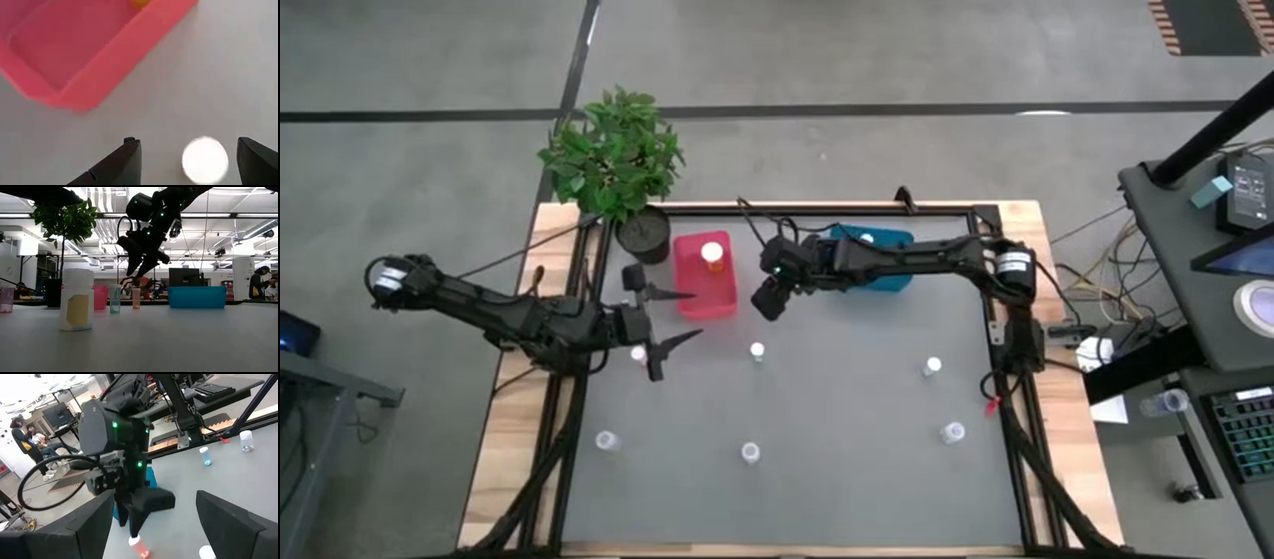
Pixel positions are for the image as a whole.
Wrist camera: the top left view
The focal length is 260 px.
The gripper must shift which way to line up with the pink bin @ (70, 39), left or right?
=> left
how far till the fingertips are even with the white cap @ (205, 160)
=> 29 millimetres
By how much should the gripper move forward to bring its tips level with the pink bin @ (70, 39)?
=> 140 millimetres
